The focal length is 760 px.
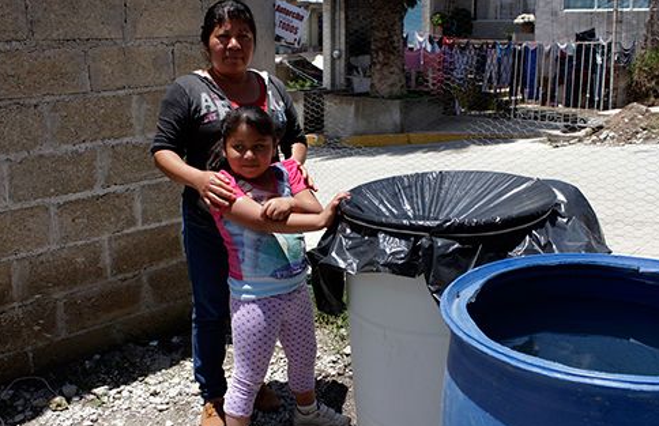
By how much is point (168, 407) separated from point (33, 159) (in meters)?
1.35

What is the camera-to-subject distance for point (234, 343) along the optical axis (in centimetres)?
290

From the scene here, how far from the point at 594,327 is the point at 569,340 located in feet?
0.29

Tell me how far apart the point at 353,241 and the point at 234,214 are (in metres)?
0.47

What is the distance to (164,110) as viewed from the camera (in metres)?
2.99

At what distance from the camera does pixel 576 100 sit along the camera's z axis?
534 inches

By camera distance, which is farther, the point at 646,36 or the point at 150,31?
the point at 646,36

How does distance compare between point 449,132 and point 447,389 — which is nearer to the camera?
point 447,389

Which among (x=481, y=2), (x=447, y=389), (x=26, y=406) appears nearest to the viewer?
(x=447, y=389)

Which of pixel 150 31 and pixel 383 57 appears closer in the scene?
pixel 150 31

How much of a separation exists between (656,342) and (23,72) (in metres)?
2.94

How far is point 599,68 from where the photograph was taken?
13170 mm

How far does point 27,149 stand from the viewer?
3616 millimetres

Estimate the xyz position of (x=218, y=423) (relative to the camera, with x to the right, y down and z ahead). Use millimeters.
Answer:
(-487, 926, 3326)

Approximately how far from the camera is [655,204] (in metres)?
7.31

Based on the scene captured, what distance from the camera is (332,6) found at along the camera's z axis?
15.8 m

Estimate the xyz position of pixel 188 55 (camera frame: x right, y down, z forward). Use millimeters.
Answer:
(-784, -879, 4234)

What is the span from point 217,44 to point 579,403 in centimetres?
206

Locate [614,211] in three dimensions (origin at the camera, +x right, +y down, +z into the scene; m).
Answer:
(2.68, -0.01, 7.12)

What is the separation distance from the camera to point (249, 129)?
8.85 feet

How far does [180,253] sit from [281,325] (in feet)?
5.14

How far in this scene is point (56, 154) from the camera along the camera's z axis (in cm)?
373

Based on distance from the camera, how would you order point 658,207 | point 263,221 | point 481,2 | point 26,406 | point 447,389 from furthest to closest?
point 481,2
point 658,207
point 26,406
point 263,221
point 447,389
